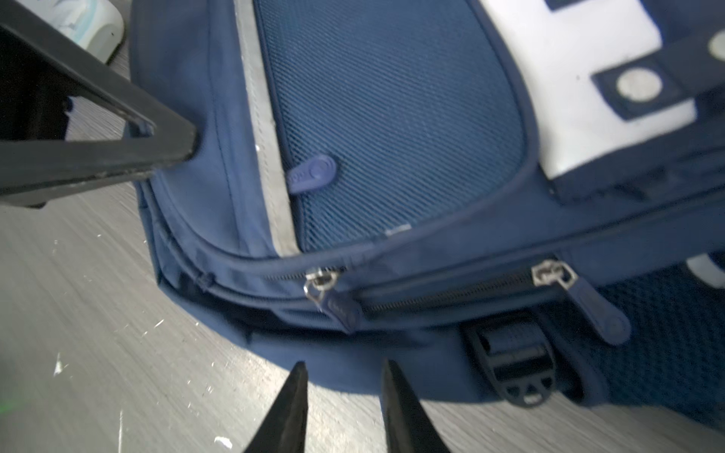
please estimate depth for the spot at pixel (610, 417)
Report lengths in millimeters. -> 141 millimeters
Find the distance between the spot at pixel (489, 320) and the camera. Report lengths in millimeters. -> 120 millimeters
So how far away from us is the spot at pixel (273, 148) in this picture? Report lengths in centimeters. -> 10.5 centimeters
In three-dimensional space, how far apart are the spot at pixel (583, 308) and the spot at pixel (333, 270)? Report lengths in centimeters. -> 10.3 centimeters
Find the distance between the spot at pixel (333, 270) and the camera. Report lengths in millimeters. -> 99 millimeters
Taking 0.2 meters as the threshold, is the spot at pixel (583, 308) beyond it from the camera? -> no
